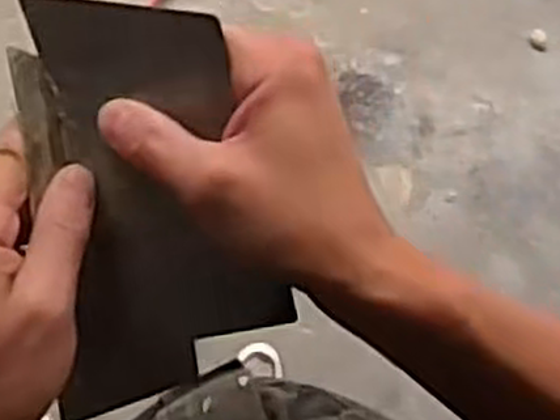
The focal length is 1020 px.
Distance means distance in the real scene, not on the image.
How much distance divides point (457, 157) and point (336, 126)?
1197 millimetres

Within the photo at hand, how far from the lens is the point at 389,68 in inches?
61.54

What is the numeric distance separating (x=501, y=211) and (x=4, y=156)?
1279 millimetres

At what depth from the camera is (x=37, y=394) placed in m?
0.36

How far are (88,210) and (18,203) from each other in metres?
0.03

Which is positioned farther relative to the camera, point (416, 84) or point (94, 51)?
point (416, 84)

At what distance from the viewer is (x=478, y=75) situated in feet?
5.20

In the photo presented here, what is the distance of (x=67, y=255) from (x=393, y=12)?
1259 millimetres

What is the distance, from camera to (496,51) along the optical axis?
158.7cm

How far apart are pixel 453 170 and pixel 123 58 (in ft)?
3.95

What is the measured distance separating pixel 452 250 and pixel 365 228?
1.21m

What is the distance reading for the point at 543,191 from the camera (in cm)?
158.9

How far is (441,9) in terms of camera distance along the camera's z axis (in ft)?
5.15

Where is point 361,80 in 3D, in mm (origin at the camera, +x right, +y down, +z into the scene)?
(124, -196, 1554)

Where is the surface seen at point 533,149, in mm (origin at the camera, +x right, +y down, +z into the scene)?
(390, -93, 1588)

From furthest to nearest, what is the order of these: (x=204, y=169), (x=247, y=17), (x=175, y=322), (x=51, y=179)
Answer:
(x=247, y=17) > (x=175, y=322) > (x=51, y=179) > (x=204, y=169)

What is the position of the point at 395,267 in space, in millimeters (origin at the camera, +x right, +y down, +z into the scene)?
(42, 21, 368)

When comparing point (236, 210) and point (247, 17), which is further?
point (247, 17)

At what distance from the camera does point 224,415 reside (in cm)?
56.0

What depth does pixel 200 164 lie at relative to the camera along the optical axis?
34.9 cm

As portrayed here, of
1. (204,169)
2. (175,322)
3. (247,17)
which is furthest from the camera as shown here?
(247,17)

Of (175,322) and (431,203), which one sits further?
(431,203)

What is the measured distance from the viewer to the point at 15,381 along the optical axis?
1.160 ft
